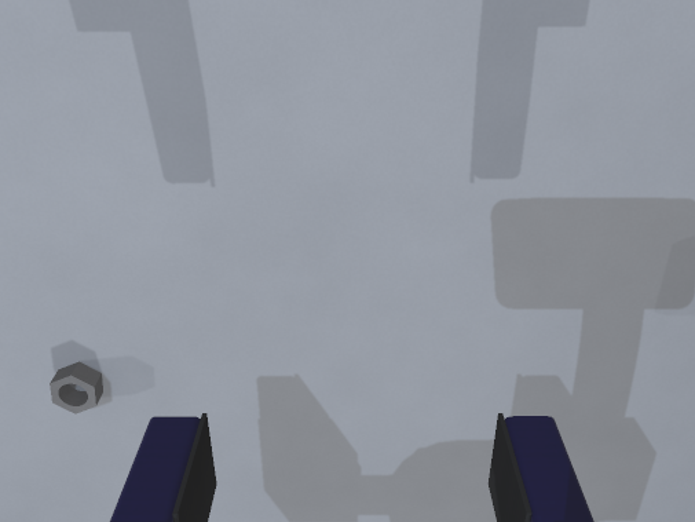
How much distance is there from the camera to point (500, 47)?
15.2 cm

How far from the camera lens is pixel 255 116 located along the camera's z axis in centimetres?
16.0

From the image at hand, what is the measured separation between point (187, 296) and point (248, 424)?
50mm

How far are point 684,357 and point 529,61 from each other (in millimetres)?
106

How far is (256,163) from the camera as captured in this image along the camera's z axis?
16.6cm

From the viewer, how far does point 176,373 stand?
7.80 inches

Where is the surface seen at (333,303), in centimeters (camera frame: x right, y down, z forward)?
(-0.4, 1.2, 18.6)

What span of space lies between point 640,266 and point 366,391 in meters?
0.088

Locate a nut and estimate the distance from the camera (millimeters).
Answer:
(72,394), 198 millimeters

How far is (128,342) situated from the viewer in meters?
0.192

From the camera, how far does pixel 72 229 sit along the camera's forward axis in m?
0.175

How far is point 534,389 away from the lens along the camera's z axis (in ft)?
0.661

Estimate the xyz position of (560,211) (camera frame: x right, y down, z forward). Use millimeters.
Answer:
(57, -13, 172)

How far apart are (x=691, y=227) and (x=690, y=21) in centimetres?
5.5

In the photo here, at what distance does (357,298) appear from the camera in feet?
0.608
